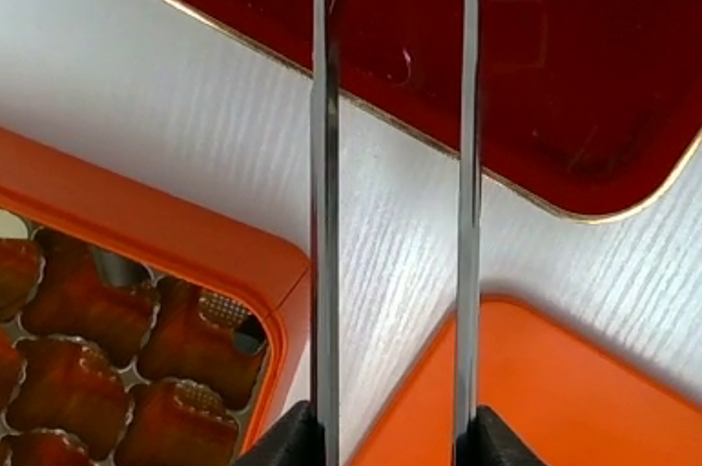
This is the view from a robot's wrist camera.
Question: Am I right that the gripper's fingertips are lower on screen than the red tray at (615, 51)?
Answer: Yes.

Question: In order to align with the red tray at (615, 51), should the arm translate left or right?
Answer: The red tray at (615, 51)? right.

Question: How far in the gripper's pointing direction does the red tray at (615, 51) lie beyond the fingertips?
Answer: 142 millimeters more.

